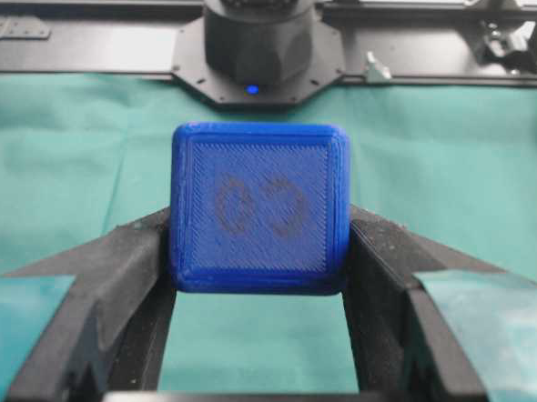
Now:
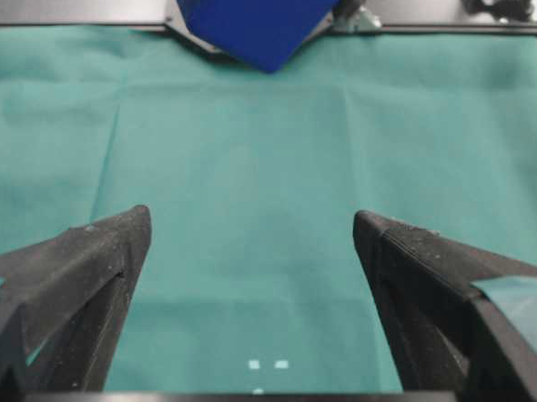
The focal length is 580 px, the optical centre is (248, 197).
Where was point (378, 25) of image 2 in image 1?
[387, 76]
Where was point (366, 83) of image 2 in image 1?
[376, 135]
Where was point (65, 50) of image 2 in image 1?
[70, 98]
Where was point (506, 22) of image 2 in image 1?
[517, 74]
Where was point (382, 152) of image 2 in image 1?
[394, 207]
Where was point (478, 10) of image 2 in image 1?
[488, 61]
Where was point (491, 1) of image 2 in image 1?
[501, 52]
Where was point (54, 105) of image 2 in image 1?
[56, 154]
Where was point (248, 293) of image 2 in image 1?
[253, 358]
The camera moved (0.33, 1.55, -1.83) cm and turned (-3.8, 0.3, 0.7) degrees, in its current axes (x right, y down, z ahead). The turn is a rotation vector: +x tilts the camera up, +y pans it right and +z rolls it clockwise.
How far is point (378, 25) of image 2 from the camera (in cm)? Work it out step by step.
Match in image 1: (387, 76)
Lens distortion: small
With the camera's turn undone = (387, 76) rotated by (3.8, -0.3, -0.7) degrees = (384, 34)
Disparity in y = 34 − 25 = 9 px, too small to triangulate
Estimated depth ≈ 65.4 cm
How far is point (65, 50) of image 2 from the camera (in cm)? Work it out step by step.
Match in image 1: (70, 98)
Lens distortion: small
With the camera's turn undone = (70, 98) rotated by (3.8, -0.3, -0.7) degrees = (63, 60)
Disparity in y = 60 − 50 = 10 px
Pixels from centre = 60 − 197 = -137 px
Depth = (focal length × move down − pixels from centre × move ahead) ÷ disparity = (580 × 1.55 − (-137) × (-1.83)) ÷ 10 = (899 − 250.71) ÷ 10 = 648.29 ÷ 10 = 64.8 cm
